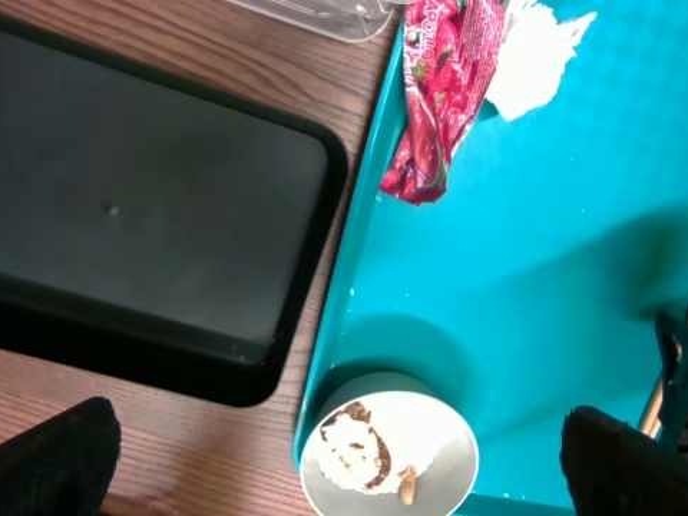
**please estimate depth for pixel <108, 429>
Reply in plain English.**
The distance from the camera to pixel <108, 429> is 9.1 centimeters.

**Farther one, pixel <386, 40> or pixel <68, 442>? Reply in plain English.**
Of the two, pixel <386, 40> and pixel <68, 442>, the farther is pixel <386, 40>.

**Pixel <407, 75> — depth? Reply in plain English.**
From where the picture was taken, pixel <407, 75> is about 26.3 centimeters away.

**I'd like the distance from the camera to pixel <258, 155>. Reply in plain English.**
From the lens, pixel <258, 155> is about 29.3 centimeters away.

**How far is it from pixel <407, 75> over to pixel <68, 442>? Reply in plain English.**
As the crow flies, pixel <407, 75> to pixel <68, 442> is 24.4 centimeters.

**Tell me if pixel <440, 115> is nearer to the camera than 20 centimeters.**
nope

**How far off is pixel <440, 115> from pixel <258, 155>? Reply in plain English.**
The direct distance between pixel <258, 155> and pixel <440, 115> works out to 11.3 centimeters.

